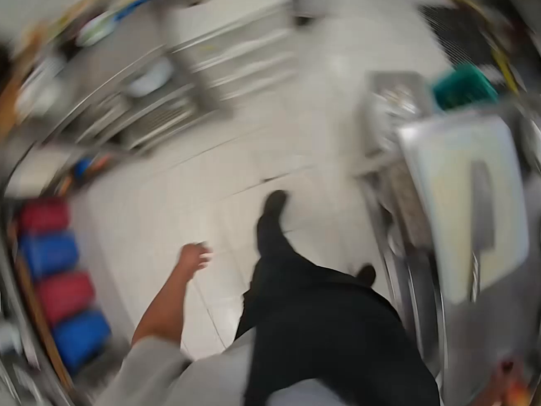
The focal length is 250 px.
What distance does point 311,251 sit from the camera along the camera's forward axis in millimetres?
1305

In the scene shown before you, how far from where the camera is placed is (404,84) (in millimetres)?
925

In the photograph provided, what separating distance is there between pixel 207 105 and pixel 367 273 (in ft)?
3.98

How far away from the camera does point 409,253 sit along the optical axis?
0.81 meters

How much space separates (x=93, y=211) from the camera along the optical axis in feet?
4.66

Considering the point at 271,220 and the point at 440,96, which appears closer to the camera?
the point at 440,96

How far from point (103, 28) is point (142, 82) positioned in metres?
0.28

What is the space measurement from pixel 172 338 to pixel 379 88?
1189mm

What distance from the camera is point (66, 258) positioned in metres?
1.29

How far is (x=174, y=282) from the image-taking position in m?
0.53

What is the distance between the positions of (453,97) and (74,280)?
2.47m

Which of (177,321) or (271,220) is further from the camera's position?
(271,220)

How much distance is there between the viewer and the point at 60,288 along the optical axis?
1.19m

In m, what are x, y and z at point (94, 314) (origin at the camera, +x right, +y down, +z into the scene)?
(-1.350, 0.847, 1.464)

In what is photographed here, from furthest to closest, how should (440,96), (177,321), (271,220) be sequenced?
(271,220) → (440,96) → (177,321)

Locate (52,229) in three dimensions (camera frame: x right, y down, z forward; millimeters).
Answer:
(-1432, 163, 1202)

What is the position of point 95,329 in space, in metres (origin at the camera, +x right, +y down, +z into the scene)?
(-1.345, 0.964, 1.427)

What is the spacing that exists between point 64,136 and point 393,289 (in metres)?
1.70

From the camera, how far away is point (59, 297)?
1.15 m

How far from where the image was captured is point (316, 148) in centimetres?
128.4

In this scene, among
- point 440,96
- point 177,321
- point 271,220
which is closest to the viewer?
point 177,321

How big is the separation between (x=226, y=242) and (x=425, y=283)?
1.01m
